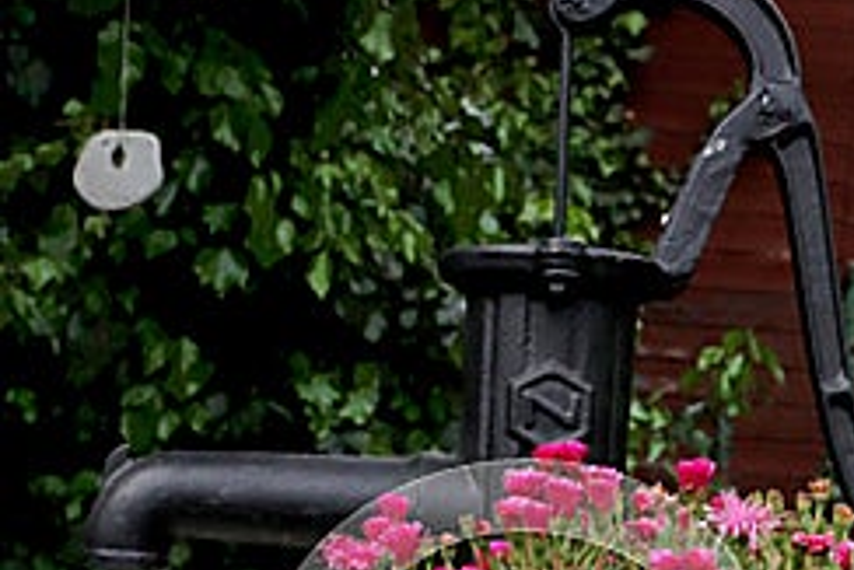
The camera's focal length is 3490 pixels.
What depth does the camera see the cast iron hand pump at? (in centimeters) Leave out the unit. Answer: 209
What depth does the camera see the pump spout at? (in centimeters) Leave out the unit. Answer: 231
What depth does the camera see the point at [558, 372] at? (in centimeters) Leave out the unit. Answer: 213
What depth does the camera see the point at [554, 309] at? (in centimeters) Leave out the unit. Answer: 210
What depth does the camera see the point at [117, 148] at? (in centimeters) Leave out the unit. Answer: 290
